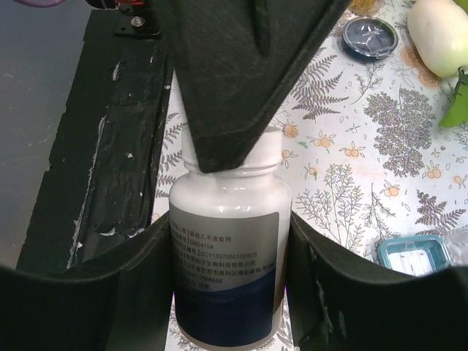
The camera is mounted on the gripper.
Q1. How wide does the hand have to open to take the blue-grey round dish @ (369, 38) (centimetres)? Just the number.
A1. 7.4

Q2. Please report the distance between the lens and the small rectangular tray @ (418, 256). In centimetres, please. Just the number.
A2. 29.2

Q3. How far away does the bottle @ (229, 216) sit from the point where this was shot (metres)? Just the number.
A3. 0.097

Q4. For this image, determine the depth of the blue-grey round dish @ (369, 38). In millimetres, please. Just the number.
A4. 392

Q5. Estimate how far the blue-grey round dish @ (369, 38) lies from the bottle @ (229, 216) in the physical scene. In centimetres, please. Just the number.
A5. 40.5

